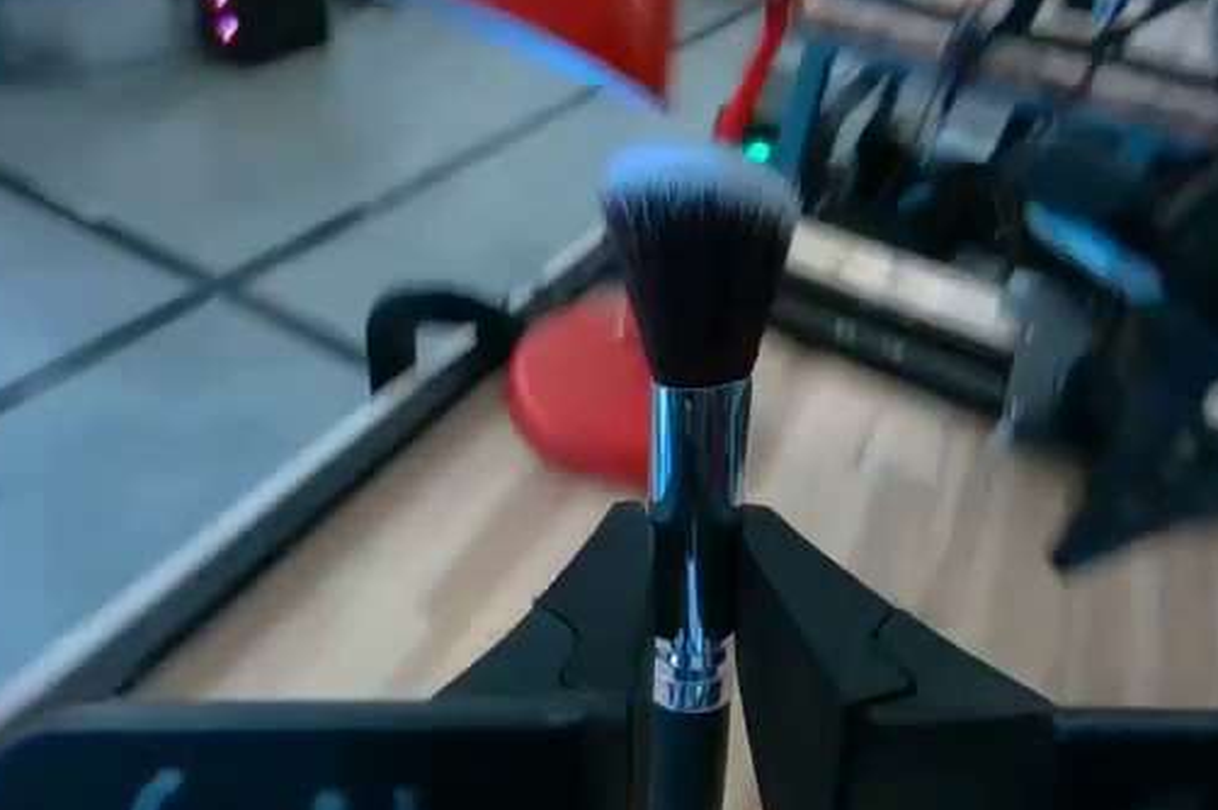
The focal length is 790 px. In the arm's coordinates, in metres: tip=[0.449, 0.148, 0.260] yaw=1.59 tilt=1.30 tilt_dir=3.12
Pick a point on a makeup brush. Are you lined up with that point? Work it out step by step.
Makeup brush: pixel (692, 406)
Spot straight below the gripper: (704, 548)
Offset right in the picture ≈ -0.005 m
Offset up in the picture ≈ -0.001 m
Picture right, in the arm's axes = (cos(yaw), sin(yaw)) = (cos(1.59), sin(1.59)) = (-0.019, 1.000)
Picture up, in the arm's axes = (-sin(yaw), cos(yaw)) = (-1.000, -0.019)
Move = offset right × picture right + offset up × picture up = -0.005 × (-0.019, 1.000) + (-0.001) × (-1.000, -0.019) = (0.001, -0.005) m
Goal = tip + move = (0.449, 0.148) + (0.001, -0.005) = (0.450, 0.143) m
Distance to move = √(0.001² + (-0.005)²) = 0.005 m
Lined up (within 0.02 m)? 0.005 < 0.02, so yes
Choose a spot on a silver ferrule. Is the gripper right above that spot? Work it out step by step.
Silver ferrule: pixel (687, 605)
Spot straight below the gripper: (704, 548)
Offset right in the picture ≈ -0.002 m
Offset up in the picture ≈ -0.011 m
Picture right, in the arm's axes = (cos(yaw), sin(yaw)) = (cos(1.59), sin(1.59)) = (-0.019, 1.000)
Picture up, in the arm's axes = (-sin(yaw), cos(yaw)) = (-1.000, -0.019)
Move = offset right × picture right + offset up × picture up = -0.002 × (-0.019, 1.000) + (-0.011) × (-1.000, -0.019) = (0.011, -0.002) m
Goal = tip + move = (0.449, 0.148) + (0.011, -0.002) = (0.460, 0.146) m
Distance to move = √(0.011² + (-0.002)²) = 0.011 m
Lined up (within 0.02 m)? 0.011 < 0.02, so yes
